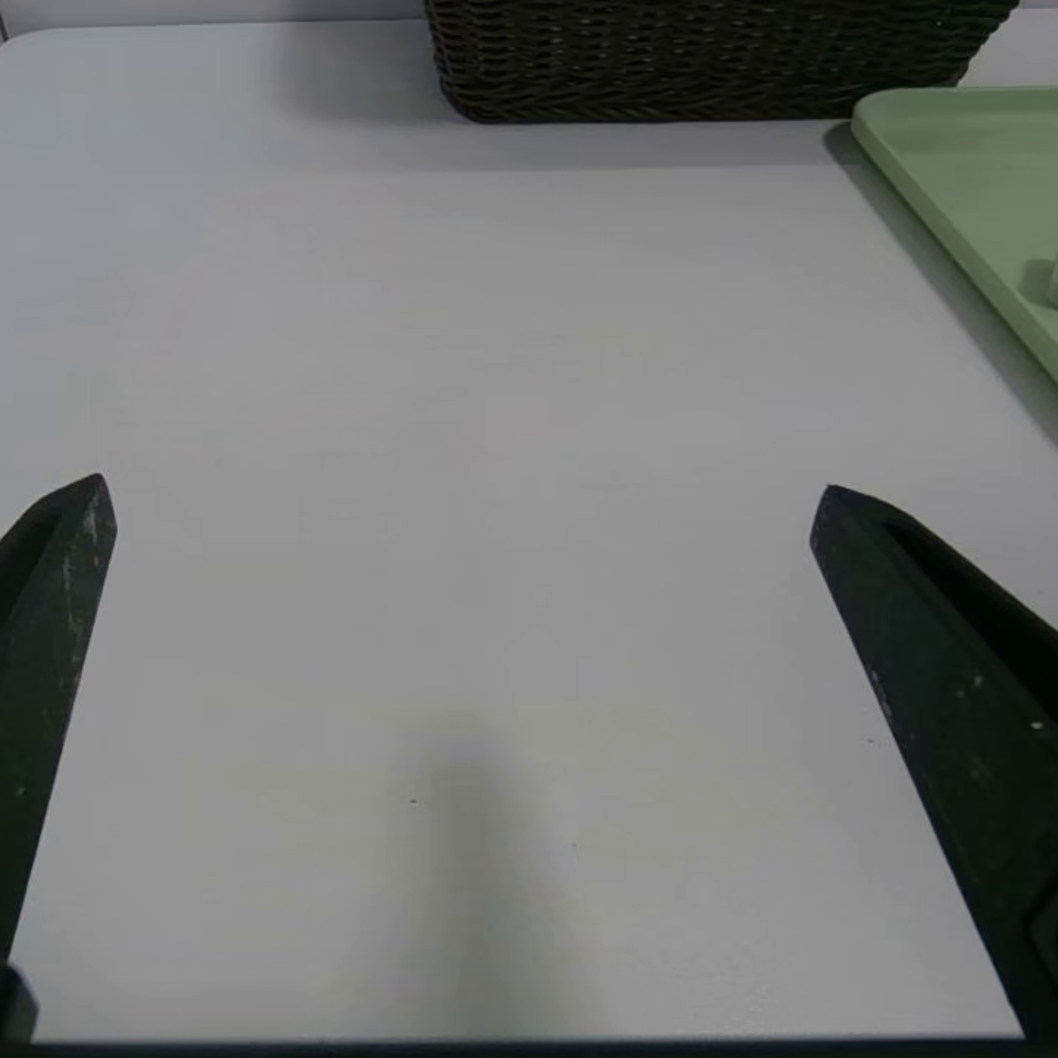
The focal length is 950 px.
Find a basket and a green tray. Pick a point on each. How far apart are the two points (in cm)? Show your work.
Basket: pixel (544, 60), depth ~ 41.1 cm
Green tray: pixel (1014, 163), depth ~ 39.2 cm
Gap in the image plane ~ 20.1 cm
Depth gap = 41.1 - 39.2 = 1.9 cm
Straight-line distance = sqrt(gap in the image plane**2 + depth gap**2) = sqrt(20.1**2 + 1.9**2) = 20.2 cm
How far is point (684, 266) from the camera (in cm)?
34.5
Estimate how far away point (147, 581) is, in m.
0.241
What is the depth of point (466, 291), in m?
0.336
